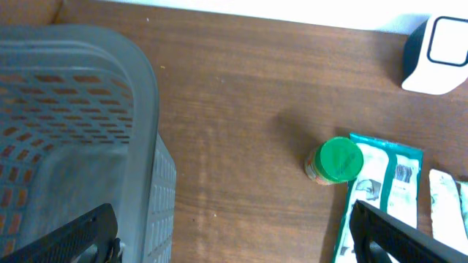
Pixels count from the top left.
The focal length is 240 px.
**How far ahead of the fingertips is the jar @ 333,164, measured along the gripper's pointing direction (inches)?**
8.9 in

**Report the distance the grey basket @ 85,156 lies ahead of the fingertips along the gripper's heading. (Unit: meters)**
0.281 m

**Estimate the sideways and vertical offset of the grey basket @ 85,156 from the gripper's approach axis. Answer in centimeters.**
left 26.3 cm and down 14.9 cm

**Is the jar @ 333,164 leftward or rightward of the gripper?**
right

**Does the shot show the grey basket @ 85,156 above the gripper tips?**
yes

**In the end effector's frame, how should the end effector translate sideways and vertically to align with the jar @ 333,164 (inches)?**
right 5.8 in and down 5.0 in

